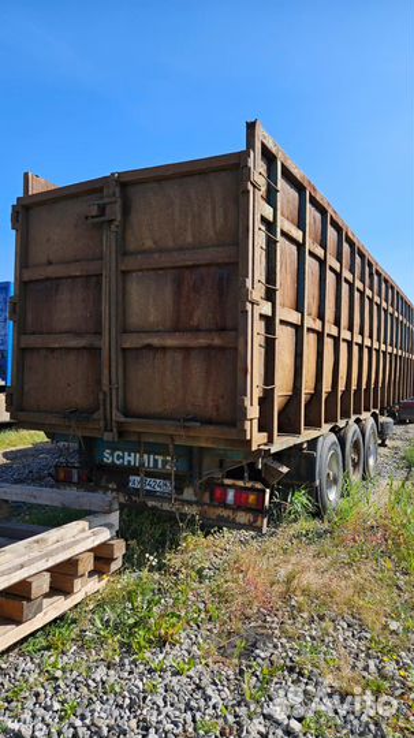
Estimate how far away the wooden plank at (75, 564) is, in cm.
316.0
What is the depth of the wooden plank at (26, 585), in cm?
277.7
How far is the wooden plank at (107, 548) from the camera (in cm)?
352.5
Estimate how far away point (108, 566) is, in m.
3.527
